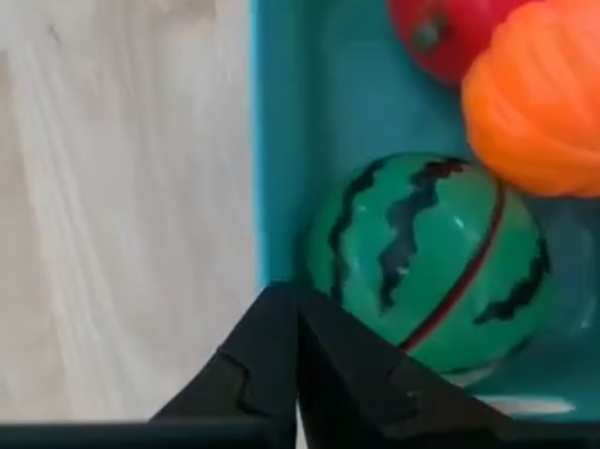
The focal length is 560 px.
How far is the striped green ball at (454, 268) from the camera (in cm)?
13.4
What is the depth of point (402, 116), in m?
0.181
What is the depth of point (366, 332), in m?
0.085
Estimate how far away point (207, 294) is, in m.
0.195
